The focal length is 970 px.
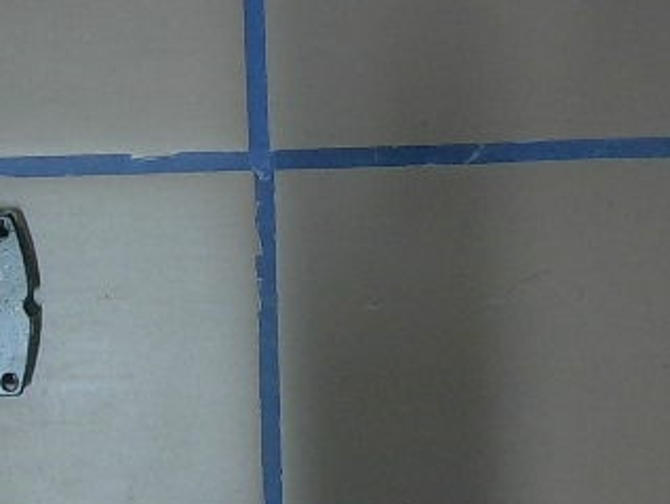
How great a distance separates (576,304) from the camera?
491mm

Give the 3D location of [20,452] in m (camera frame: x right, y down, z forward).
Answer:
(-0.157, 0.100, 0.481)

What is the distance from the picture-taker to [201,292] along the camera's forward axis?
0.476 metres

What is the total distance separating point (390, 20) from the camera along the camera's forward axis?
465mm

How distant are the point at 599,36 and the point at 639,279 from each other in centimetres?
12.0

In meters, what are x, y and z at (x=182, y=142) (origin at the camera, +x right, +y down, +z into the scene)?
(-0.074, -0.053, 0.465)

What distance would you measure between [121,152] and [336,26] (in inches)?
4.71

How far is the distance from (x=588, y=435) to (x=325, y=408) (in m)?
0.134

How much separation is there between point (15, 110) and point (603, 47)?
28.4 centimetres

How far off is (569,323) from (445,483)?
4.01 inches

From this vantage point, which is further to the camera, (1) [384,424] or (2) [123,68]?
(1) [384,424]

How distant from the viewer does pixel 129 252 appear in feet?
1.544

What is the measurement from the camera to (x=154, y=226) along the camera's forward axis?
470 millimetres

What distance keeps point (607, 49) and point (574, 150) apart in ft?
0.166

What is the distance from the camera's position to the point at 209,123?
0.465 m

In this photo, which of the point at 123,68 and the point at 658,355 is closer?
the point at 123,68

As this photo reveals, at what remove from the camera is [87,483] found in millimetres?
486

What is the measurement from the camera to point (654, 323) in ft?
1.627

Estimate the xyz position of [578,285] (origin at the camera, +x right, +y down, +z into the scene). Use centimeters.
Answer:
(12.0, 1.6, 49.0)

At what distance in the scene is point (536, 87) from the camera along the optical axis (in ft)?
1.557
